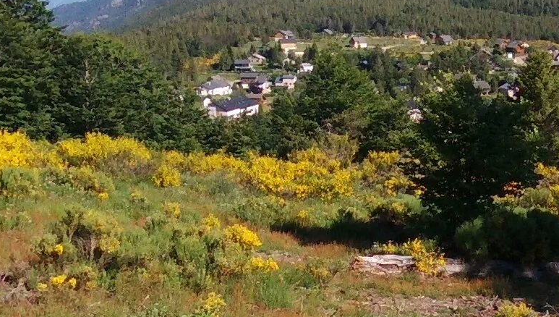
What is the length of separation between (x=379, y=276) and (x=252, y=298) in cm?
236

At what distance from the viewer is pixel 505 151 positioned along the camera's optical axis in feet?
36.3

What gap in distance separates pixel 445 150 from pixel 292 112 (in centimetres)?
2898

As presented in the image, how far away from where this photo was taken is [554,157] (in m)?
24.7

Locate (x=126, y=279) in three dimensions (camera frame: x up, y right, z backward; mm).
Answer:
(-1744, -2144, -9440)

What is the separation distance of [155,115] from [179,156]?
16.7 meters

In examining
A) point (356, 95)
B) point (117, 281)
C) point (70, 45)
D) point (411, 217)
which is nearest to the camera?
point (117, 281)

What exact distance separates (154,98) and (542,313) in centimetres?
3332

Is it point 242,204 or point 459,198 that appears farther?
point 242,204

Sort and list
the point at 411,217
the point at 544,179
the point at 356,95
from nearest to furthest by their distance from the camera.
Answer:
the point at 411,217 → the point at 544,179 → the point at 356,95

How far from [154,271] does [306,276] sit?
228 centimetres

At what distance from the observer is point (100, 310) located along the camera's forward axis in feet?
27.5

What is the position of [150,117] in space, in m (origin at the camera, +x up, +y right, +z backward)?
(2.30, -6.94, -35.97)

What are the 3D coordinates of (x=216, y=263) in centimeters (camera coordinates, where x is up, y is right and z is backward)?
(-164, -92, -993)

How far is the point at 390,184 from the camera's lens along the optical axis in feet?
59.2

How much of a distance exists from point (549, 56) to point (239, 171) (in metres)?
16.9

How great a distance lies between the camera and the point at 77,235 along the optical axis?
10.4m

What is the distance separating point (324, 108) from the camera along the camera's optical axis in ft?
126

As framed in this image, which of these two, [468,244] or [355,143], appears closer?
[468,244]

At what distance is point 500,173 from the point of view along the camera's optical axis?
1099 cm

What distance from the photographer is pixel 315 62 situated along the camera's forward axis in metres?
42.7

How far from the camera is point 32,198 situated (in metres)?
13.4

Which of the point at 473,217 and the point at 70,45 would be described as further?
the point at 70,45
